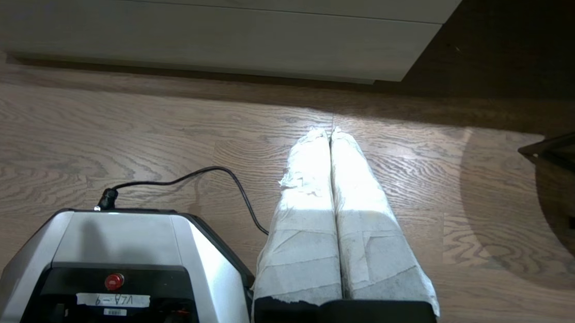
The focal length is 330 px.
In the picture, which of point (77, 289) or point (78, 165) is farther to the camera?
point (78, 165)

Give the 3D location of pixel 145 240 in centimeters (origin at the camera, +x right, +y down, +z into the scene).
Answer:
(-25.0, 13.9, 59.5)

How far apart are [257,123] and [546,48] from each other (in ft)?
2.68

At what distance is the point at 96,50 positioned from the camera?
797mm

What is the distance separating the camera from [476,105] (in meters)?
0.86

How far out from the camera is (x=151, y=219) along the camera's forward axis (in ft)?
1.97

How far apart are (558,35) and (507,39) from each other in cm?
14.2

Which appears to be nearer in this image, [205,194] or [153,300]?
[153,300]

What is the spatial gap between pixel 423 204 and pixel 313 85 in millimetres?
420

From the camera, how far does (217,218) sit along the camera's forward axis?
844 millimetres

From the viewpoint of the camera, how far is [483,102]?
858 mm

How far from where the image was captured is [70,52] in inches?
32.61

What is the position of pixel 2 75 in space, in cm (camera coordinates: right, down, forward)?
(-78.8, -24.0, 93.8)

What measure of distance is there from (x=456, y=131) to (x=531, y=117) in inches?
8.14

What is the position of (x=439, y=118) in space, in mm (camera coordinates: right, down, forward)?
(401, -114, 857)

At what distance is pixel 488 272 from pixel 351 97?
1.818ft

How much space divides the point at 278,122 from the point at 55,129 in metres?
0.60

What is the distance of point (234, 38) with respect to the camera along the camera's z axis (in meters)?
0.67

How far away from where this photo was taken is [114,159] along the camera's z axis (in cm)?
88.3

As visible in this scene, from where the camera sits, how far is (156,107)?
0.90m
